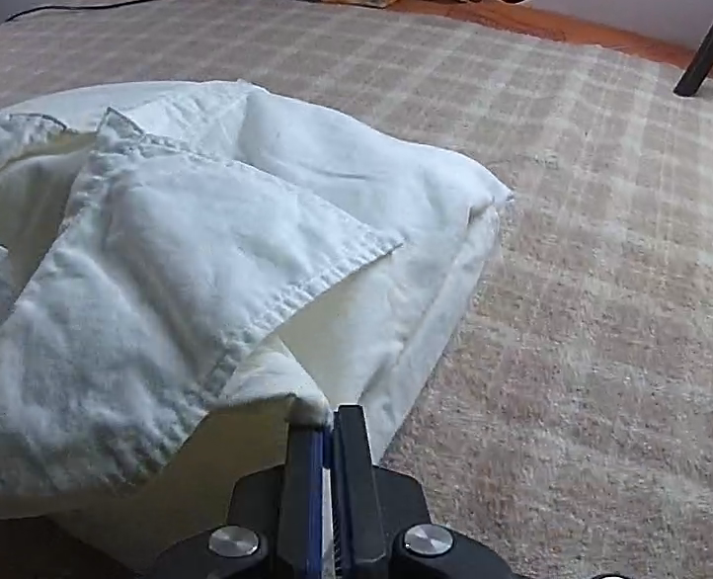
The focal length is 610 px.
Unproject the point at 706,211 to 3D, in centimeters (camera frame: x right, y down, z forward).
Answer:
(18.4, -3.7, 27.9)

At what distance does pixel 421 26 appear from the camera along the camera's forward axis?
17.96 inches

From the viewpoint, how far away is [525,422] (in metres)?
0.196

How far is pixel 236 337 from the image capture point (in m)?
0.111

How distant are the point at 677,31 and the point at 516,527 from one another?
49.6 centimetres

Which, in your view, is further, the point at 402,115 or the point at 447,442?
the point at 402,115

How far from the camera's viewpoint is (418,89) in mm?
368

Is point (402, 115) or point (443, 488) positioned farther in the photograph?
point (402, 115)

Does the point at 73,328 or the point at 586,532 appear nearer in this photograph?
the point at 73,328

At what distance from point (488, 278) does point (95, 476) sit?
18.2 cm

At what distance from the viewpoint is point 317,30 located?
0.450 metres

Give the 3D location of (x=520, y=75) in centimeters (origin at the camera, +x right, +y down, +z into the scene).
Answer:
(11.6, -14.5, 39.1)

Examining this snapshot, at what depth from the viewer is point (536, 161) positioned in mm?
309

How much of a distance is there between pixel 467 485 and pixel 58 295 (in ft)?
0.427

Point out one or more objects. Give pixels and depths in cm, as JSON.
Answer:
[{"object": "shirt", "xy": [150, 288], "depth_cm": 11.7}]

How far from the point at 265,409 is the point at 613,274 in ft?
0.623

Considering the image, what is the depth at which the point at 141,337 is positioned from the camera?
0.112 metres

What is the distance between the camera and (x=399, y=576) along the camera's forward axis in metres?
0.075
